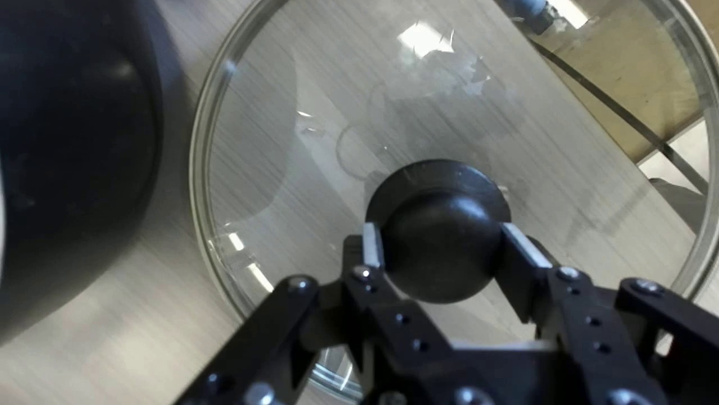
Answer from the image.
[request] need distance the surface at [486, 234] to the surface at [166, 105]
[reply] 6.5 inches
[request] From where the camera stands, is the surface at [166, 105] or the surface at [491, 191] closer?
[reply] the surface at [491, 191]
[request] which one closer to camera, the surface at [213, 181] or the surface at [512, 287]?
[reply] the surface at [512, 287]
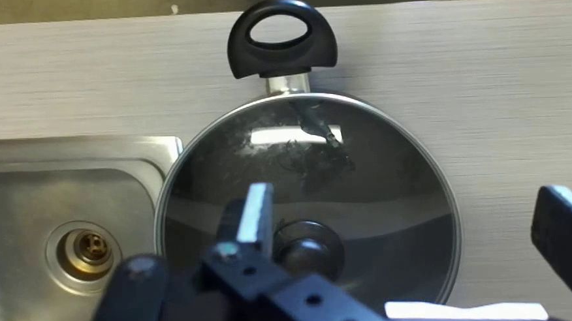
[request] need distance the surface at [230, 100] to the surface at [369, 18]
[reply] 5.9 inches
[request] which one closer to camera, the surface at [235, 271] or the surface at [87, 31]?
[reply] the surface at [235, 271]
